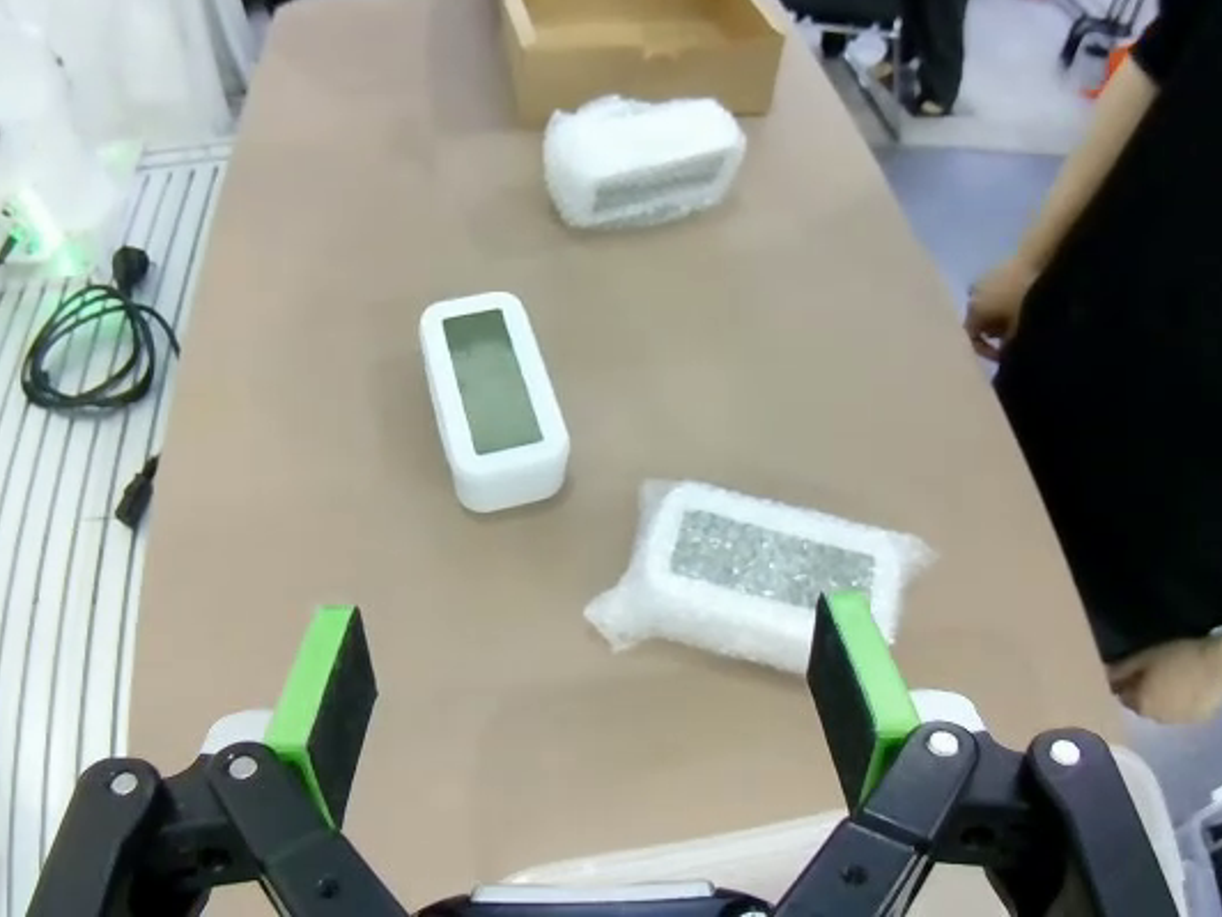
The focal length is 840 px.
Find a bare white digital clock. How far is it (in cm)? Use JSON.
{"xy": [501, 428], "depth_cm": 48.5}
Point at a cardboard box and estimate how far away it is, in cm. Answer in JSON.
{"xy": [635, 14], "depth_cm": 85.9}
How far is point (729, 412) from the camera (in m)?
0.555
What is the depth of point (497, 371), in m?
0.510
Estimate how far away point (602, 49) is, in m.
0.687
